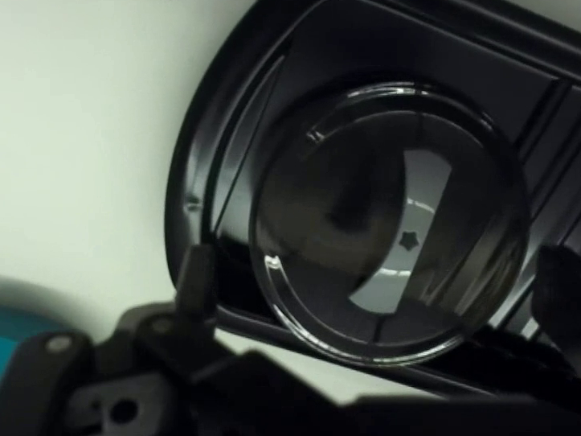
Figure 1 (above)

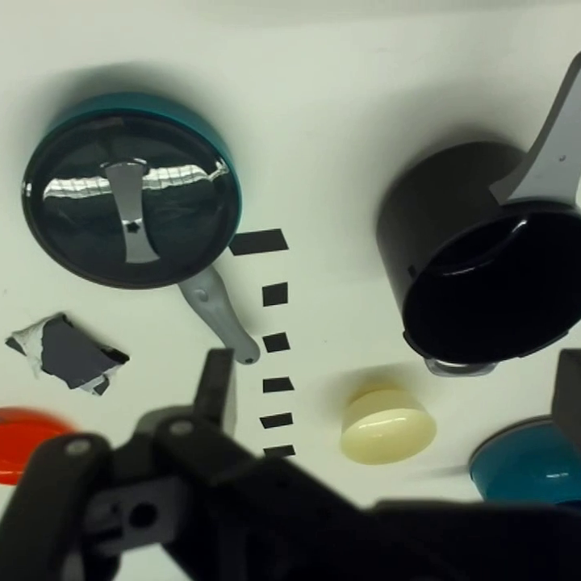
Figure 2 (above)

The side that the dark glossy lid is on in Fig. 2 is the left.
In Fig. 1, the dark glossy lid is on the right.
